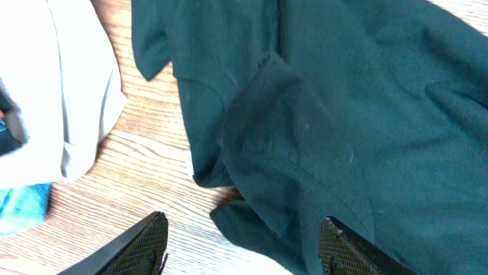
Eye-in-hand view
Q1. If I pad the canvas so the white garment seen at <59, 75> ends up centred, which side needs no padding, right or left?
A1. Right

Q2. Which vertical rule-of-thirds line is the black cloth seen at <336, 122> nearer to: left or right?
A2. Right

